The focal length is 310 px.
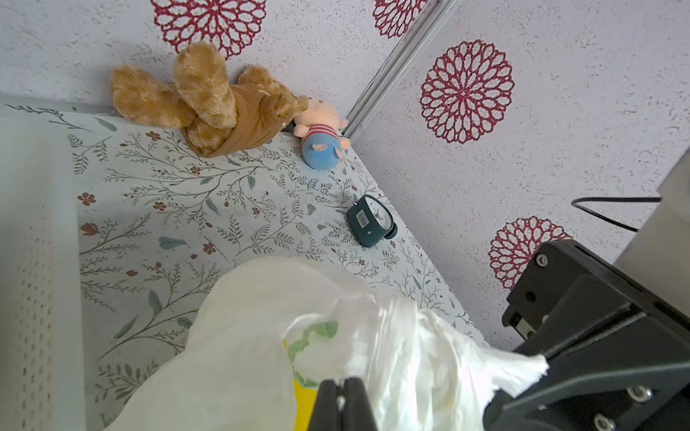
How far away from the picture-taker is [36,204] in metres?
0.26

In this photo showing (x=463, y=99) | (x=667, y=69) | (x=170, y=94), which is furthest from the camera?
(x=463, y=99)

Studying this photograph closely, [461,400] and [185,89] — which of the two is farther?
[185,89]

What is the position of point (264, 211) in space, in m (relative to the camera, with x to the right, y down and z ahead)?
(-0.128, -0.005, 0.502)

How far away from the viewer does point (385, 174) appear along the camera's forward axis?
87.8 centimetres

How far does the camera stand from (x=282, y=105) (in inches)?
19.02

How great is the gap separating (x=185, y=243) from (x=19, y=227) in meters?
0.15

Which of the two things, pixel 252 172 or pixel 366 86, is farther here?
pixel 366 86

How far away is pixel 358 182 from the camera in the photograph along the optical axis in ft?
2.38

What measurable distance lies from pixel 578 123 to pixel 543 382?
0.65 m

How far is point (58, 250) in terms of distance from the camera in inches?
8.81

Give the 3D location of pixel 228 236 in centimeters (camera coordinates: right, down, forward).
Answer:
(-16.1, 2.7, 43.6)

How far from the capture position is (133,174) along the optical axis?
41.0 centimetres

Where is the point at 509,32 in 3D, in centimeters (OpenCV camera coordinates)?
(34.3, -35.9, 65.4)

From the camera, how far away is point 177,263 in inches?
14.71

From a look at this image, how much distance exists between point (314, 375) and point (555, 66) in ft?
2.40

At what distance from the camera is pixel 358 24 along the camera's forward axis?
64.6 centimetres

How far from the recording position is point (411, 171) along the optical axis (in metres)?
0.83

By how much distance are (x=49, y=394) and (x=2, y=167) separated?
18.3 centimetres

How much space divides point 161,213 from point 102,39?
22.2 centimetres

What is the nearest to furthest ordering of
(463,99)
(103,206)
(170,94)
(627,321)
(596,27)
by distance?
(627,321)
(103,206)
(170,94)
(596,27)
(463,99)

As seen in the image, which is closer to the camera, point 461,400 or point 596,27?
point 461,400

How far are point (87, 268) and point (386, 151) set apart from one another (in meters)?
0.70
